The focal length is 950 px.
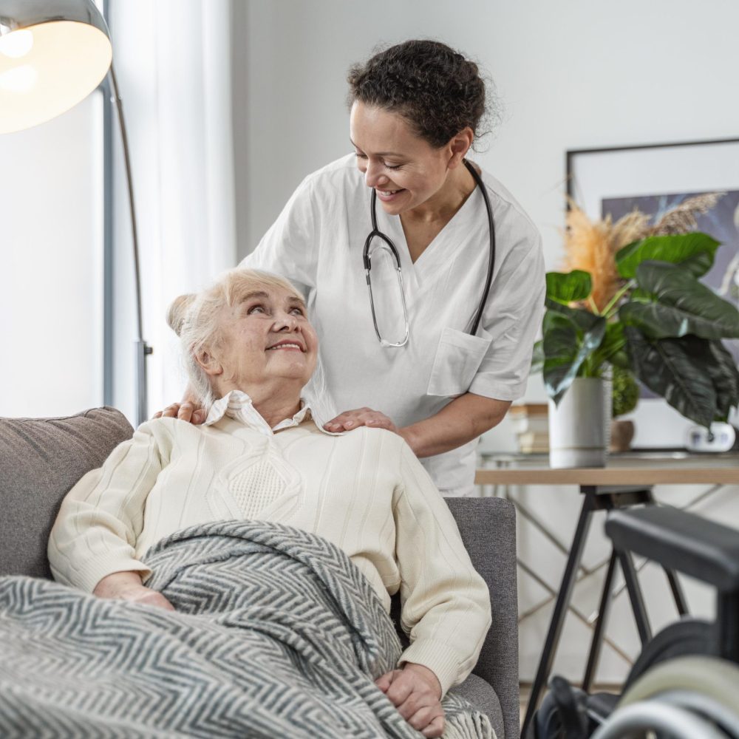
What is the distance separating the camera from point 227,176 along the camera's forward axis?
2.95 m

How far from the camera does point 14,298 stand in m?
2.49

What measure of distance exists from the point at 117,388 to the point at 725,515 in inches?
77.8

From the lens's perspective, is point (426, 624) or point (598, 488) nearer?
point (426, 624)

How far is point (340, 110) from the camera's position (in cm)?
341

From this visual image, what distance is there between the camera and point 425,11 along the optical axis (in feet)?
11.1

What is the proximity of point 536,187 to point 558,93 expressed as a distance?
331mm

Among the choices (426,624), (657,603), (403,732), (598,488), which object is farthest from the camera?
(657,603)

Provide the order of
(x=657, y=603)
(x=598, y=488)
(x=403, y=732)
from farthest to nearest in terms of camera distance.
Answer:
(x=657, y=603) → (x=598, y=488) → (x=403, y=732)

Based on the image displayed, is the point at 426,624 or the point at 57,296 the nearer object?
the point at 426,624

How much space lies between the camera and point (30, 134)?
261cm

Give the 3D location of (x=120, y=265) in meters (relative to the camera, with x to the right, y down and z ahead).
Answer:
(-0.78, -0.32, 2.98)

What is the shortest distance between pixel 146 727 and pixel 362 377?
115cm

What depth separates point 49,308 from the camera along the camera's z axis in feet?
8.70

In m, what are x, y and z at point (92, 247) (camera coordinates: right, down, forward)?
(-0.84, -0.37, 2.88)

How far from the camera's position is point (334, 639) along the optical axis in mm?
1125

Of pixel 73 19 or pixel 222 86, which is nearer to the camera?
pixel 73 19

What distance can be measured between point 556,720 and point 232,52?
9.44 ft

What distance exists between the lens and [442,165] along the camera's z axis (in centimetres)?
171

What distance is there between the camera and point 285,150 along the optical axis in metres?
3.44

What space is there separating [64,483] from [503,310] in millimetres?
891

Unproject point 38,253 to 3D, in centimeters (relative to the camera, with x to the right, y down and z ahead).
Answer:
(-90, -32, 260)

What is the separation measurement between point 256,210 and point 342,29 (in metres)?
0.72
